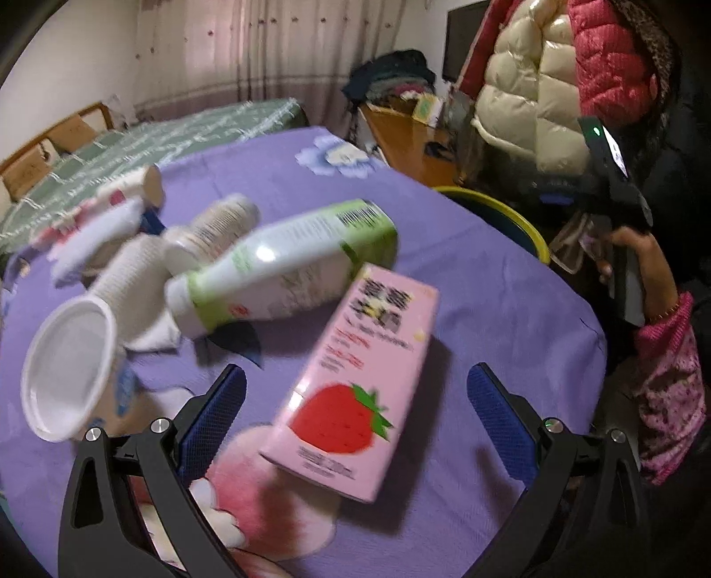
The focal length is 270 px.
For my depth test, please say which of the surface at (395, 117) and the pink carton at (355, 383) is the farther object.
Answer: the surface at (395, 117)
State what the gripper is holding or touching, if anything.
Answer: Nothing; its jaws are open.
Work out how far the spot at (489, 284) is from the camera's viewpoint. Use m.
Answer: 0.218 meters
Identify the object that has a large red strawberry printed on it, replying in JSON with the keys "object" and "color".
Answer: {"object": "carton", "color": "pink"}
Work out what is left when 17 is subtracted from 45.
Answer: Subtracting 17 from 45 leaves 28.
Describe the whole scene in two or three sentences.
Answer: A table with a purple floral cloth holds several packages and containers, with a black gripper reaching in from the bottom edge. Behind it are a bed with a green patterned cover, light curtains and a pile of clothes. On the right, puffy jackets hang near a hand holding a dark device.
